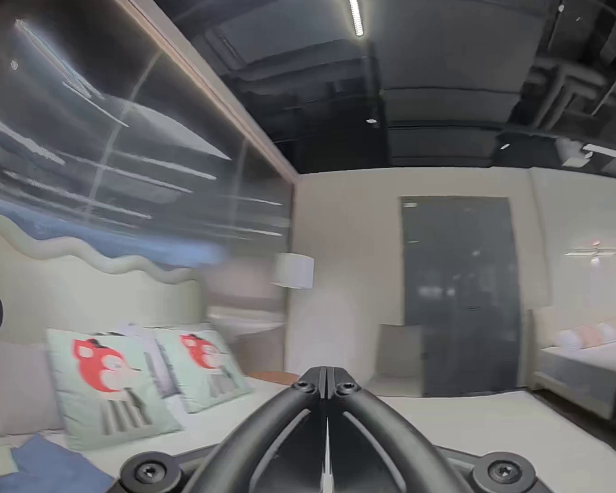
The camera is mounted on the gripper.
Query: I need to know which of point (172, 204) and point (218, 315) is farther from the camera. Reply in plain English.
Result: Ranking point (172, 204) and point (218, 315) by depth, the farther comes out as point (218, 315).
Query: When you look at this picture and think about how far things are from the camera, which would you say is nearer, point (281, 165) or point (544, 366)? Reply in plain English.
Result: Point (281, 165) and point (544, 366) differ in depth, and the closer of them is point (544, 366).
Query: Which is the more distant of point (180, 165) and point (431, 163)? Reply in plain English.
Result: Depth comparison of point (180, 165) and point (431, 163): the farther is point (431, 163).
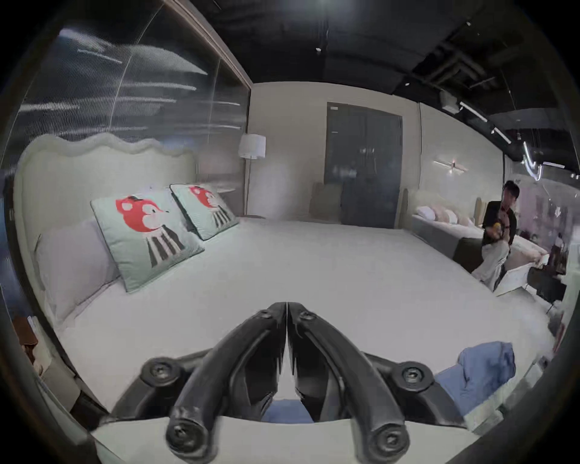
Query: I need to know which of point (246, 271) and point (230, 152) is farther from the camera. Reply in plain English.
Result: Ranking point (246, 271) and point (230, 152) by depth, the farther comes out as point (230, 152).
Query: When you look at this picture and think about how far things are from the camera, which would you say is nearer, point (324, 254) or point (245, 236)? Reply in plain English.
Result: Point (324, 254) and point (245, 236) differ in depth, and the closer of them is point (324, 254).
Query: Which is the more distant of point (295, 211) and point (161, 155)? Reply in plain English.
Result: Depth comparison of point (295, 211) and point (161, 155): the farther is point (295, 211).
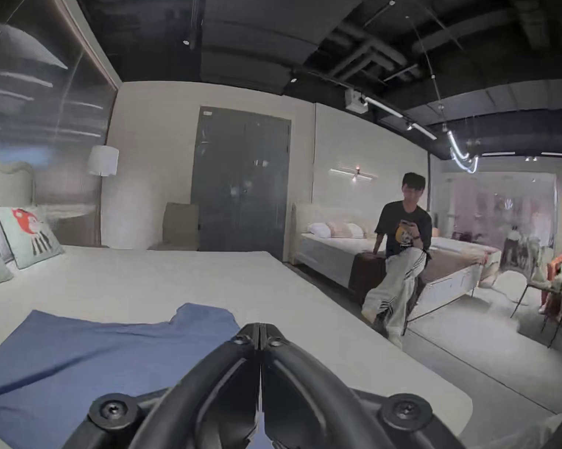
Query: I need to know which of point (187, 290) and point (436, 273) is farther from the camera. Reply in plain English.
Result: Ranking point (187, 290) and point (436, 273) by depth, the farther comes out as point (436, 273).
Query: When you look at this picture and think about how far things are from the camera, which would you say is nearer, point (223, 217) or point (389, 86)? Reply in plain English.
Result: Point (223, 217) and point (389, 86) differ in depth, and the closer of them is point (223, 217).
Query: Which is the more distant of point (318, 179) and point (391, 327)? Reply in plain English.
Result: Depth comparison of point (318, 179) and point (391, 327): the farther is point (318, 179).
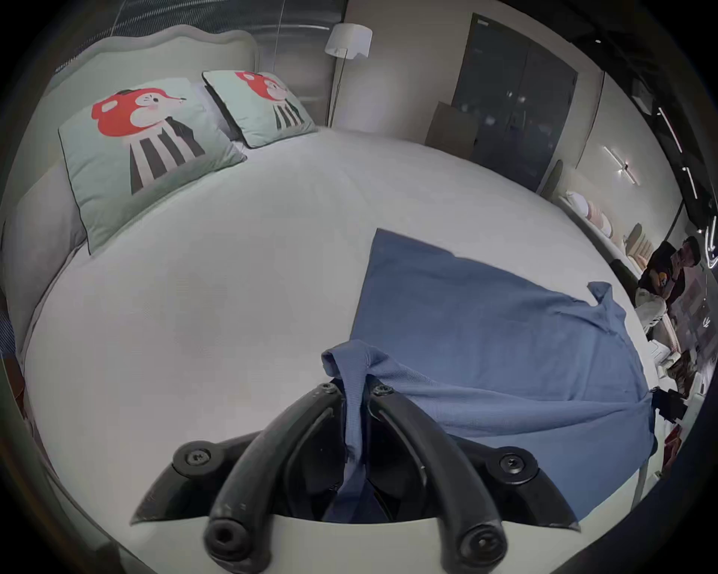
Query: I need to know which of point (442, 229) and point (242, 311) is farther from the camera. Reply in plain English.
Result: Ranking point (442, 229) and point (242, 311) by depth, the farther comes out as point (442, 229).
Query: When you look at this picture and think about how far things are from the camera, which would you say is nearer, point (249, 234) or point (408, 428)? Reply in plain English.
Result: Point (249, 234) and point (408, 428) differ in depth, and the closer of them is point (408, 428).
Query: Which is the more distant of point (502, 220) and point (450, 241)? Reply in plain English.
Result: Depth comparison of point (502, 220) and point (450, 241): the farther is point (502, 220).
